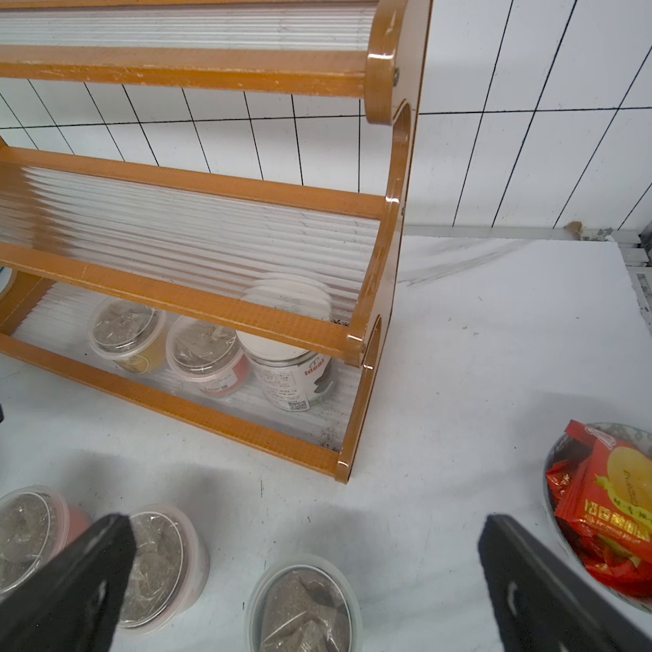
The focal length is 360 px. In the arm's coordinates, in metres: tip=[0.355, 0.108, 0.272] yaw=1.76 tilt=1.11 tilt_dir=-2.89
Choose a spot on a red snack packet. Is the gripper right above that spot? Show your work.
Red snack packet: at (634, 496)
Where the gripper would land: (336, 588)
Gap right in the image ≈ 0.207 m
Gap up in the image ≈ 0.050 m
Image right, in the arm's axes = (cos(yaw), sin(yaw)) = (cos(1.76), sin(1.76)) = (-0.188, 0.982)
Image up, in the arm's axes = (-sin(yaw), cos(yaw)) = (-0.982, -0.188)
Move = gap right × image right + gap up × image up = 0.207 × (-0.188, 0.982) + 0.050 × (-0.982, -0.188) = (-0.088, 0.194) m
New position = tip + move = (0.355, 0.108) + (-0.088, 0.194) = (0.267, 0.302) m
Distance to move = √((-0.088)² + 0.194²) = 0.213 m
Lined up (within 0.02 m)? 0.213 ≥ 0.02, so no
